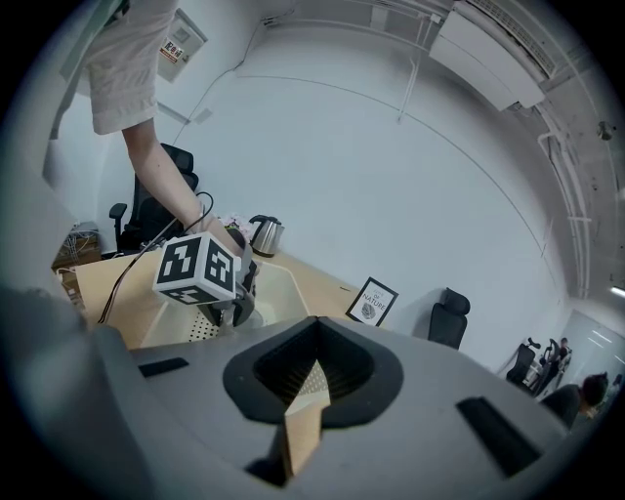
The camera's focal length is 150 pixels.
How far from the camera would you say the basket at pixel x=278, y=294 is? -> 0.450 m.
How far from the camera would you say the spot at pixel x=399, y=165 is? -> 0.901 m.
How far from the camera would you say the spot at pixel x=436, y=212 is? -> 0.907 m.
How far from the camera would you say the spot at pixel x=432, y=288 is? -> 0.984 m.
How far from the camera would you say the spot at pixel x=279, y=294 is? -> 0.448 m.
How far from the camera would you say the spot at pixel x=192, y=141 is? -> 1.077 m.
